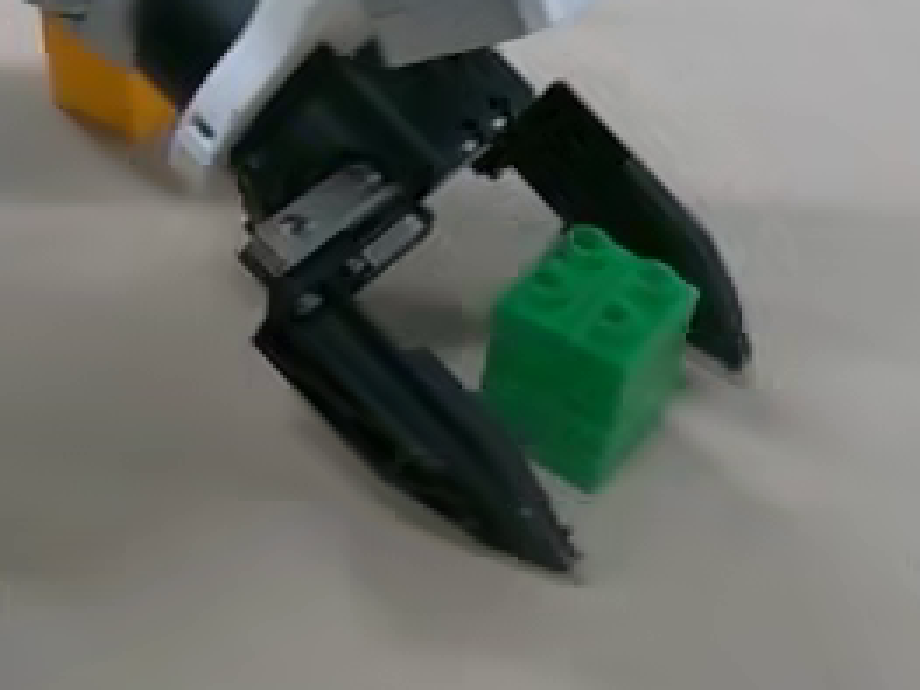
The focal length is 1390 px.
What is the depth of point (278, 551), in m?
0.261
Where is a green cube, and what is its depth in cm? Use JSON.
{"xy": [585, 337], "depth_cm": 26.3}
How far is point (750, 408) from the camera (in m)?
0.294
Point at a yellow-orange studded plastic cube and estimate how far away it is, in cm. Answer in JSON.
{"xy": [96, 92], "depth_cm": 35.0}
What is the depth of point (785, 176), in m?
0.354
